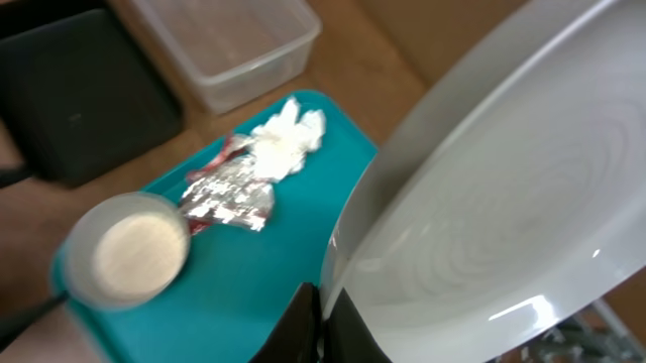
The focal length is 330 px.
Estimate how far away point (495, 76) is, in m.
0.061
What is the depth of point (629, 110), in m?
0.115
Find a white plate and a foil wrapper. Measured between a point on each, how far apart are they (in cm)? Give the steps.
White plate: pixel (506, 238), depth ≈ 14.8 cm
Foil wrapper: pixel (227, 198), depth ≈ 40.1 cm
Difference across the image ≈ 19.7 cm
Depth difference = 40.1 − 14.8 = 25.3 cm
Total distance = √(difference across the image² + depth difference²) = √(19.7² + 25.3²) = 32.1 cm
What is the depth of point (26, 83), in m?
0.439
